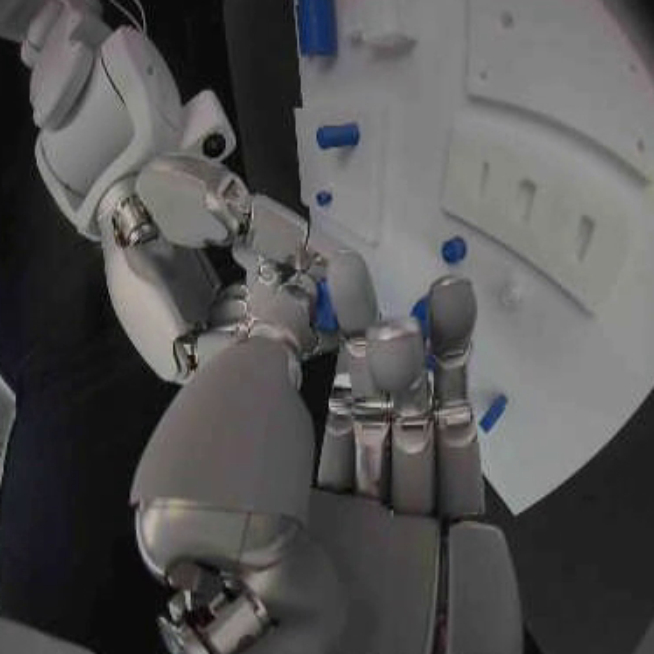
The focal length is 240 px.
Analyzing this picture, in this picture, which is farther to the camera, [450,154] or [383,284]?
[383,284]

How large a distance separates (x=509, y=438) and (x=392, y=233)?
0.18 m

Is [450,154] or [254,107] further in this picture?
[254,107]

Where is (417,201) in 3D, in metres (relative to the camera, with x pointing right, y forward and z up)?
(0.072, 0.174, 0.081)

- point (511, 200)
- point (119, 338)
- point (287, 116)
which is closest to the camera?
point (511, 200)

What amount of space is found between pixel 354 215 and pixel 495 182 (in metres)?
0.14

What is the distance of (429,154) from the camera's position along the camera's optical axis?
0.15 meters

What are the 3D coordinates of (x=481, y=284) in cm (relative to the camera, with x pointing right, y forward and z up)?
(11.0, 14.8, 2.6)

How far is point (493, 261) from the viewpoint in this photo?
0.14m

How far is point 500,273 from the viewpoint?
133 millimetres

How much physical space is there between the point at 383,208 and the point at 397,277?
0.176 ft

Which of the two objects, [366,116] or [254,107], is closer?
[366,116]

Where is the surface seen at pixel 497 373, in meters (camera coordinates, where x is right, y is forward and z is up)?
(0.133, 0.156, -0.026)

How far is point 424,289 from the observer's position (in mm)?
200

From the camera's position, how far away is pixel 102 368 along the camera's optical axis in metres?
0.78

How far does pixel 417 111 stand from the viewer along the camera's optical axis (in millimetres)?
142

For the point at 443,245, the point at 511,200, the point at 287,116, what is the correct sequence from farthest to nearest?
the point at 287,116 → the point at 443,245 → the point at 511,200

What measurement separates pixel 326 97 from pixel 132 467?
2.850ft

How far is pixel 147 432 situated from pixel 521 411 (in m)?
0.90

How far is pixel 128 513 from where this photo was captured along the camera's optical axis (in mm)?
436

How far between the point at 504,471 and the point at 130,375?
3.743ft

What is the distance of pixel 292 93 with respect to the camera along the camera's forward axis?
26.6cm

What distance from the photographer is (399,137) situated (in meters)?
0.16
